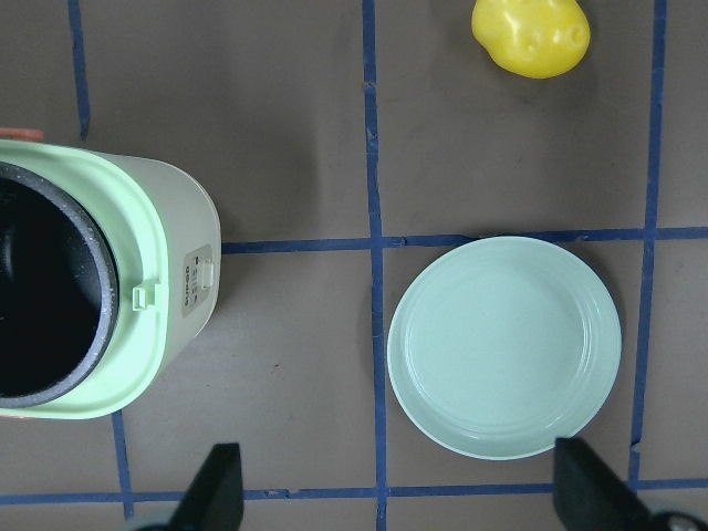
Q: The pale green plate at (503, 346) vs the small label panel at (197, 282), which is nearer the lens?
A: The small label panel, by the look of it.
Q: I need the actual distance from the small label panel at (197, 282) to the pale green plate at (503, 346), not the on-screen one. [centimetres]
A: It's about 26.9 centimetres.
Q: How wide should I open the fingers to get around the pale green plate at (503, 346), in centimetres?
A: 20.4 centimetres, roughly.
